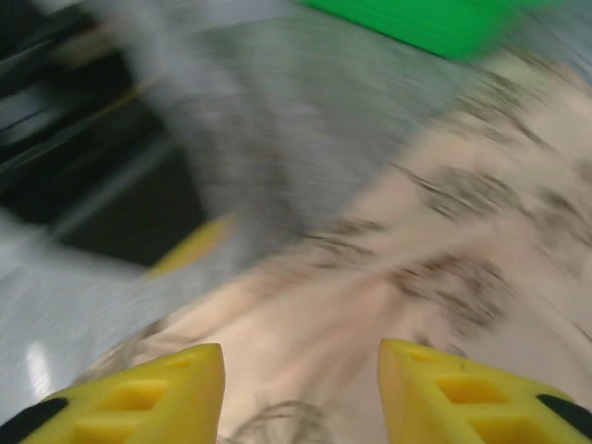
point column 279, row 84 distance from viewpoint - 0.349 metres.
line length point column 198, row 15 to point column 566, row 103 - 0.403 metres.
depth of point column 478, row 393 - 0.071 metres.
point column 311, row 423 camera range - 0.202 metres.
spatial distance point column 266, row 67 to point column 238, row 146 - 0.104 metres.
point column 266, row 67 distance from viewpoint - 0.359 metres.
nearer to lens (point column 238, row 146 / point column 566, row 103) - Point column 238, row 146.
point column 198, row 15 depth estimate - 0.386 metres.
